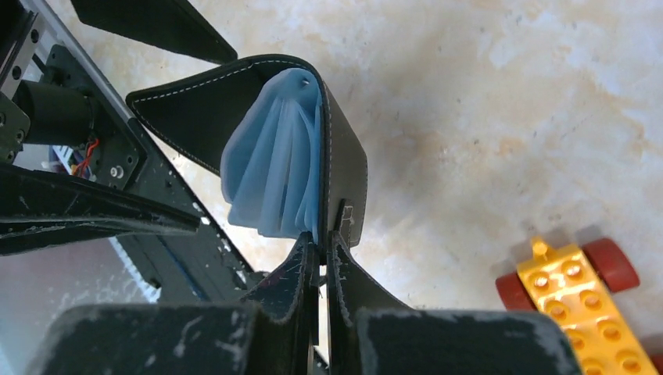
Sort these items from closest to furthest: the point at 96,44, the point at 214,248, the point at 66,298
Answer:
the point at 214,248 < the point at 96,44 < the point at 66,298

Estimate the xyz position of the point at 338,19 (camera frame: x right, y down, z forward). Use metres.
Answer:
(0.005, -0.124, 0.244)

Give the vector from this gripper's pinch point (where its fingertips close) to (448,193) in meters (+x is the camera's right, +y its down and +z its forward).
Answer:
(0.080, -0.018, 0.071)

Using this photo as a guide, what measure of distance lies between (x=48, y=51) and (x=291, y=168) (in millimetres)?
458

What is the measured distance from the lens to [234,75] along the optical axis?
5.25 inches

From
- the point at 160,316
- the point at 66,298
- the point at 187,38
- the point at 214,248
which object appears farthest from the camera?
the point at 66,298

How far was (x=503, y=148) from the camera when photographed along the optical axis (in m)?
0.204

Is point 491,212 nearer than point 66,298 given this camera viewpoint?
Yes

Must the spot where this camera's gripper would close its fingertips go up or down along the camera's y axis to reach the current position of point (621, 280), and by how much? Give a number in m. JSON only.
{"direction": "down", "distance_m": 0.024}

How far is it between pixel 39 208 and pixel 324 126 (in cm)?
9.5

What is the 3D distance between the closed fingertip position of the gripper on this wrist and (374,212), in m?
0.101

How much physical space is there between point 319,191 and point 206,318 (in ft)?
0.300

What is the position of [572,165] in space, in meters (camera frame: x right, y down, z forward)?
(0.136, -0.014, 0.189)

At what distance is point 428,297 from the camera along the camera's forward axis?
23.1 centimetres

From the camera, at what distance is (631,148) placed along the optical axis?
0.580ft

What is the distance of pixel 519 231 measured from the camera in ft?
0.667

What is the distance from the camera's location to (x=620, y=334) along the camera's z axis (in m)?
0.161

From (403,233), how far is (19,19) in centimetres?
23.9

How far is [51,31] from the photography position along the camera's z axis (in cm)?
40.4

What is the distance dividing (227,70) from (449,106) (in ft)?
0.471

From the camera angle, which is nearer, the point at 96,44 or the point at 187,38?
the point at 187,38

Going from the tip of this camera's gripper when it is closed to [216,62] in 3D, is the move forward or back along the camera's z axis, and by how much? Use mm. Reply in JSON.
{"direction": "forward", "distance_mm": 33}

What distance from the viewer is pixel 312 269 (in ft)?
0.321

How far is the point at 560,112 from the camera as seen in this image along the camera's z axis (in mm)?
190

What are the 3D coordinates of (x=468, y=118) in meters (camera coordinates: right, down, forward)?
(0.086, -0.045, 0.211)

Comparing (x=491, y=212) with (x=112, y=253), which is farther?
(x=112, y=253)

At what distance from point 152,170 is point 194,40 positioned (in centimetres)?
21.7
